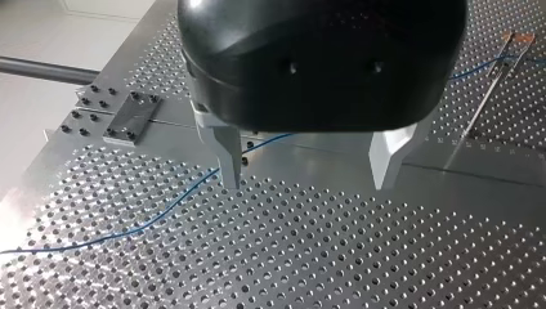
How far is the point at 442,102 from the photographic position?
24.40 inches

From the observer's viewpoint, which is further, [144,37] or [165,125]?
[144,37]

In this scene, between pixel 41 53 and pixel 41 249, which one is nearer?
pixel 41 249

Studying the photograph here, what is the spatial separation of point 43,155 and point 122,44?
10.33 inches

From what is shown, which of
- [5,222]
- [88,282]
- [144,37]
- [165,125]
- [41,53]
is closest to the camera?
[88,282]

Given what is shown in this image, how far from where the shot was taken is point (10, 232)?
472 millimetres

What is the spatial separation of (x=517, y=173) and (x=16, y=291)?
634 mm

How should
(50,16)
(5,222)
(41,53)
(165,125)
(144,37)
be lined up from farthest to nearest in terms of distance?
(50,16)
(41,53)
(144,37)
(165,125)
(5,222)

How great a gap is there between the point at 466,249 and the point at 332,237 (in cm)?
15.8

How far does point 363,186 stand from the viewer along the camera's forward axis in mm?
519

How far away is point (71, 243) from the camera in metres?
0.464

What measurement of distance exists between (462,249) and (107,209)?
436 millimetres

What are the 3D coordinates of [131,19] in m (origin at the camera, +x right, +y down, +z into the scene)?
(-0.724, -0.731, 1.956)

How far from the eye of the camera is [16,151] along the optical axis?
60.77 inches

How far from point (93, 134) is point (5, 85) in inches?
61.67

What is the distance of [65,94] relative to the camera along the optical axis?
1.730 meters

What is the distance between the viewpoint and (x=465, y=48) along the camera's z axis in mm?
707

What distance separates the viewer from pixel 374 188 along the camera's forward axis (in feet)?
1.692

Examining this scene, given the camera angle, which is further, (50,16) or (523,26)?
(50,16)

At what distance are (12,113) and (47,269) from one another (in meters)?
1.536

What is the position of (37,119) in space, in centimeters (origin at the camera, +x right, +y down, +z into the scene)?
(-100.5, -20.0, 164.8)

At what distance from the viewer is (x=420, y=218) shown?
1.606ft

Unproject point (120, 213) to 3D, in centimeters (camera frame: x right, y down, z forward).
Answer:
(-19.6, 5.8, 49.0)
